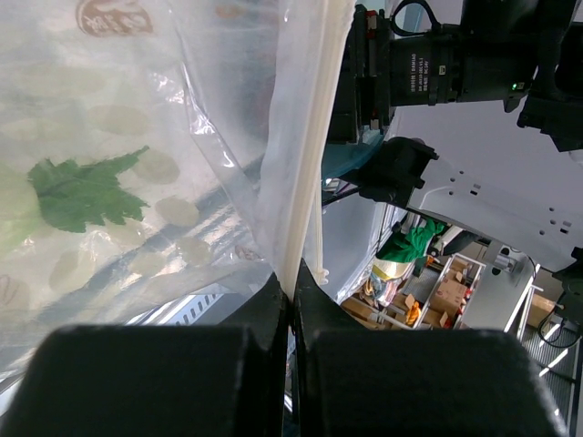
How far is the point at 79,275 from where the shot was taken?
0.28 m

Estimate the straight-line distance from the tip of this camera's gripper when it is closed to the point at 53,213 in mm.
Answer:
200

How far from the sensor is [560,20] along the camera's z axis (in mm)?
227

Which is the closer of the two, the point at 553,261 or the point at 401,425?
the point at 401,425

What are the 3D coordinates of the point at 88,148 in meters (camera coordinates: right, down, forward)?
(-0.149, -0.048, 0.258)

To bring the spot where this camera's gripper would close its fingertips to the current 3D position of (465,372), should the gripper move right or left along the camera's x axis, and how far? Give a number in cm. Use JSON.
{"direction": "right", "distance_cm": 1.6}

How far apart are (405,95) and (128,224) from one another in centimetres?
25.3

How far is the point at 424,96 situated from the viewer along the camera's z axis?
11.12 inches

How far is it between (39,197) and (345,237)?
2.038 ft

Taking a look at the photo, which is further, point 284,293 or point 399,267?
point 399,267

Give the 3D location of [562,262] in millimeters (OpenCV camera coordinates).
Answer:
(310, 56, 403)

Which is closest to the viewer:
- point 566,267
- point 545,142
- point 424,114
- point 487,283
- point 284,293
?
point 284,293

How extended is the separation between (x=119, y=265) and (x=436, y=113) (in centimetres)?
66.3

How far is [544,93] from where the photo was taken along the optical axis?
251mm

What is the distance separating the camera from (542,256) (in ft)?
1.36

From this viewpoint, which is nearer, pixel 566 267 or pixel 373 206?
pixel 566 267

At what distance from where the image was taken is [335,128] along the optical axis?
11.64 inches

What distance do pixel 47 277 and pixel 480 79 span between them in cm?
35.6

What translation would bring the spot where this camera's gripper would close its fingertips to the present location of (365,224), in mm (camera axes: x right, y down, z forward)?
(182, 5, 735)

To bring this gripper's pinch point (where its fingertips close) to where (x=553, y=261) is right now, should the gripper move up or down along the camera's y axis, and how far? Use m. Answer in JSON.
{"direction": "down", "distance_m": 0.038}

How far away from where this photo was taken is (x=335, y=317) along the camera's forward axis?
0.280ft

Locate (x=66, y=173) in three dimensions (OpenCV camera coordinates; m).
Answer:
(-0.162, -0.029, 0.251)

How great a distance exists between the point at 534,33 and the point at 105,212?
0.34 meters

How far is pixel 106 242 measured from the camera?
0.959 ft

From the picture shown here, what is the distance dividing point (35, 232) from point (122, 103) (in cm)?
11.2

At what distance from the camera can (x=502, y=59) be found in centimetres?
25.4

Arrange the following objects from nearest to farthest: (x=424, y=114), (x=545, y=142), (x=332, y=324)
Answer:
(x=332, y=324), (x=545, y=142), (x=424, y=114)
